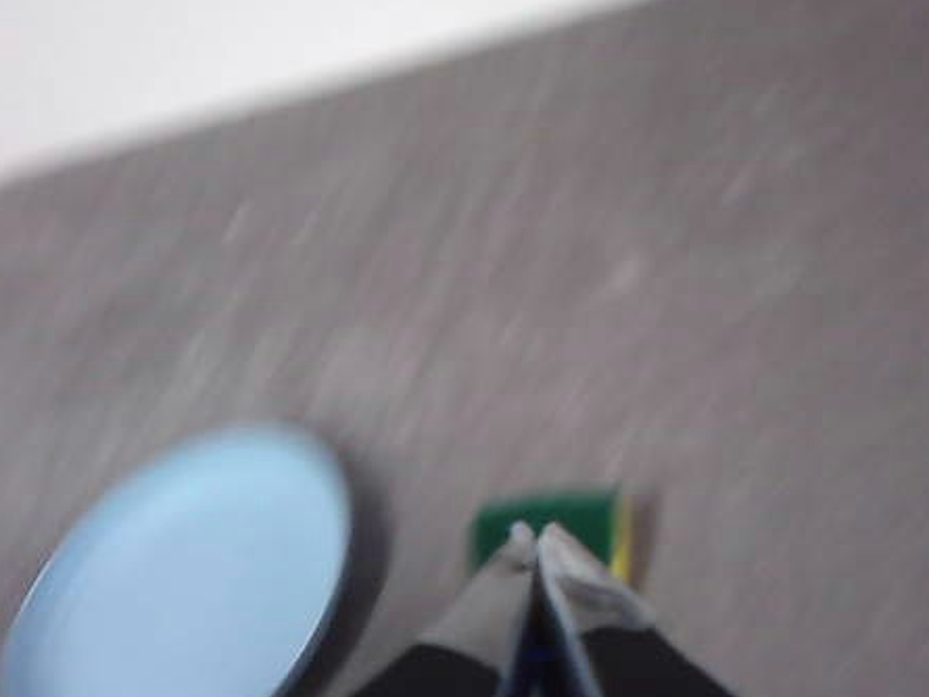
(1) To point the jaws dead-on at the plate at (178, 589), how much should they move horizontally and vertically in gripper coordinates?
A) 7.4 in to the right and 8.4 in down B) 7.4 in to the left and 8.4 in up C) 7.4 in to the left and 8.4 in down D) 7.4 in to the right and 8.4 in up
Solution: C) 7.4 in to the left and 8.4 in down
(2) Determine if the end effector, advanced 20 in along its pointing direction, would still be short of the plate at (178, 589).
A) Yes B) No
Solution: B) No
